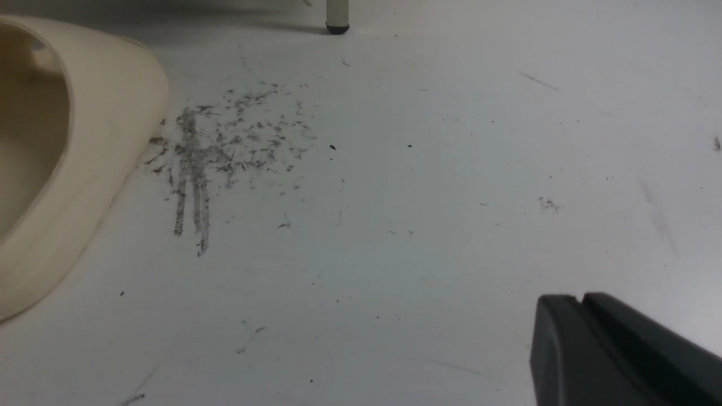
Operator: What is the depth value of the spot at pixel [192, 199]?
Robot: about 12.5 inches
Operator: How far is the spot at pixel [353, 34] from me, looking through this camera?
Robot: about 19.1 inches
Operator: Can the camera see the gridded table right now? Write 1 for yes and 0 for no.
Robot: 0
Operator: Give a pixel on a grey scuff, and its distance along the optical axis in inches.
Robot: [220, 146], 14.0 inches
